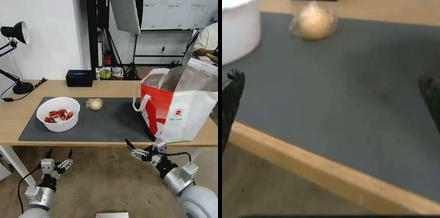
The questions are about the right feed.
(1) Would you mind estimating how wide the bagged pale bun at (x=315, y=22) is? [centimeters] Roughly is fine. Return JSON.
Solution: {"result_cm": 9}
(2) Camera-to-bagged pale bun at (x=315, y=22) range? [centimeters] Roughly is fine. Return JSON.
Solution: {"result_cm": 49}
